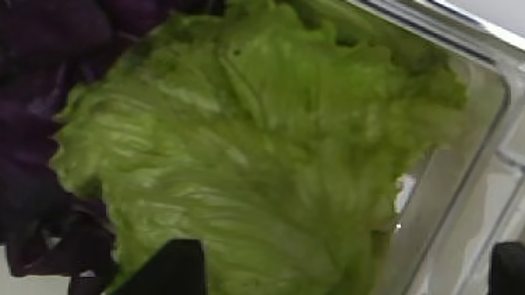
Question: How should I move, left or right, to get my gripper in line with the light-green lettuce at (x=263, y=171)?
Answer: Hmm, left.

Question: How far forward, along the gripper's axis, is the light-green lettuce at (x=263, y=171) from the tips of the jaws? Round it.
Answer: 5 centimetres from the fingertips.

